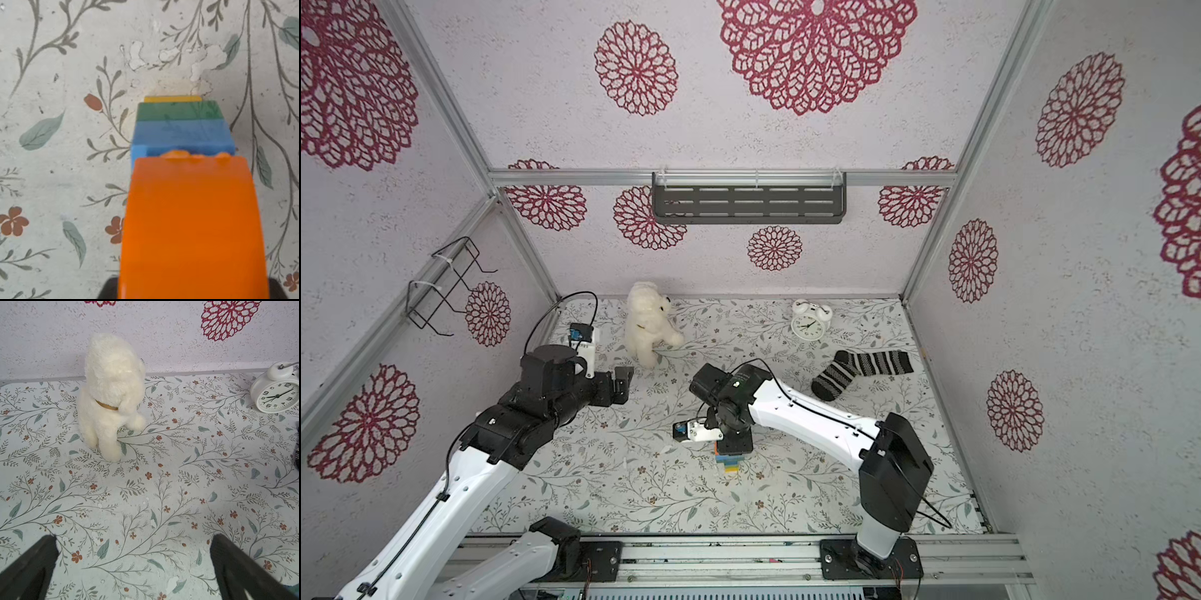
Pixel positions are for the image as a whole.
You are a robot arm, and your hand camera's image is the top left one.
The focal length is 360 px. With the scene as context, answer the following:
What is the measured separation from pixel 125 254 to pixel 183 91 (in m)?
0.13

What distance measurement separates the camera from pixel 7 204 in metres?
0.23

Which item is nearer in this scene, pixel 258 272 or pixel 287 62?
pixel 258 272

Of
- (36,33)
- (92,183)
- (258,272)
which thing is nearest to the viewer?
(258,272)

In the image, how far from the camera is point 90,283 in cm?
25.4

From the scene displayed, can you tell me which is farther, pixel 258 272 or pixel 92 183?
pixel 92 183

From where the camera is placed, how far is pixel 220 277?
0.08 m

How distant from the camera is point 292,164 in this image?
8.58 inches

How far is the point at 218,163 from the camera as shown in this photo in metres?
0.10

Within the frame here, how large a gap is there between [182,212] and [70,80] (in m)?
0.13

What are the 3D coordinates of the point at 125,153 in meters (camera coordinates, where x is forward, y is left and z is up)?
(0.217, 0.013, -0.001)

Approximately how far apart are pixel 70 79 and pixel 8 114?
4.0 cm

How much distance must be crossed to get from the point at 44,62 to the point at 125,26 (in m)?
0.05

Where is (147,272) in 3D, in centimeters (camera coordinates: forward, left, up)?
(8.2, 0.0, -2.4)

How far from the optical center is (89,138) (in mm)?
214

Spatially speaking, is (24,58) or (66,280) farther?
(66,280)

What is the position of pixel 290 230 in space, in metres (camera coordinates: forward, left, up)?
(0.237, -0.093, -0.048)

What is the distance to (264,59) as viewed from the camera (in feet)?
0.63

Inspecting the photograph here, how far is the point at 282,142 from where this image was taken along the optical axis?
21.2 cm

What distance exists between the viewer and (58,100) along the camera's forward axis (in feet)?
0.67

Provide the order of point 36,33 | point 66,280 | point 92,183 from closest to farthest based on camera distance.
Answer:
point 36,33, point 92,183, point 66,280

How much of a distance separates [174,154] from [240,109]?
0.369 ft

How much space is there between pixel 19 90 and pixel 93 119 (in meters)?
0.04
